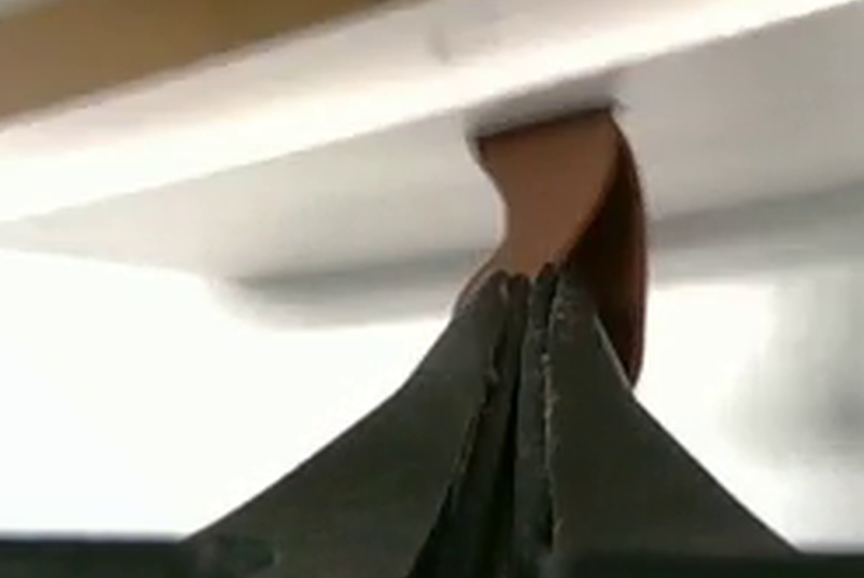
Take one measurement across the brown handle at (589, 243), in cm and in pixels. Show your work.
True size ≈ 1.7 cm
Endpoints: (501, 243), (645, 243)
Apparent size = 645 - 501 = 144 px
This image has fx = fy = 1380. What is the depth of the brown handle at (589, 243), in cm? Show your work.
Distance from the camera = focal length × true size / apparent size = 1380 × 1.7 / 144 = 16.3 cm
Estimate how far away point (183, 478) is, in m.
0.271
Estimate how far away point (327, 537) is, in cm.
7.9
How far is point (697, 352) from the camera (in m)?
0.211
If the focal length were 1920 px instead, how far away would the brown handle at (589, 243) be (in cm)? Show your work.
Distance from the camera = focal length × true size / apparent size = 1920 × 1.7 / 144 = 22.7 cm
